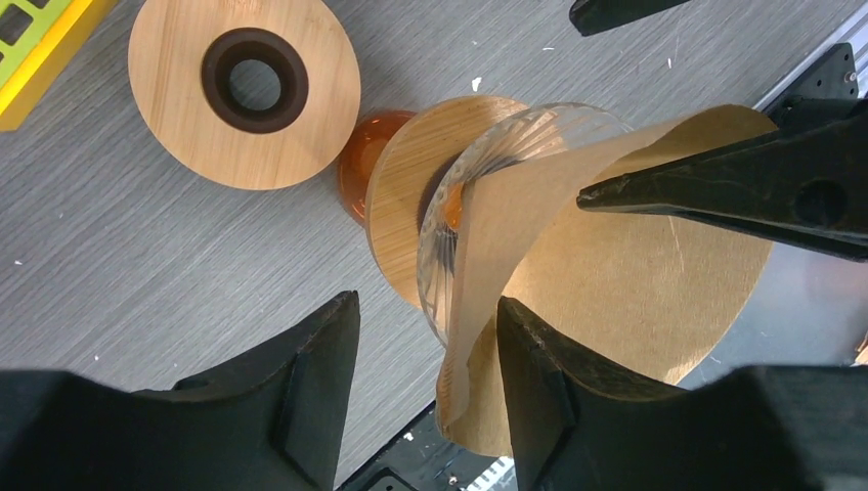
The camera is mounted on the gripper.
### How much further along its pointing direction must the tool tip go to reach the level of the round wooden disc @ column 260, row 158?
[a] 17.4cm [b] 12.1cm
[b]

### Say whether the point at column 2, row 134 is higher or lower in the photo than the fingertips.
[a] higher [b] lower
[a]

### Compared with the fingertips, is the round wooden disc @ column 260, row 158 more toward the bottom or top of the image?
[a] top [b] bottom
[a]

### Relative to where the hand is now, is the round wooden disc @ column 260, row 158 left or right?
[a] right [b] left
[b]

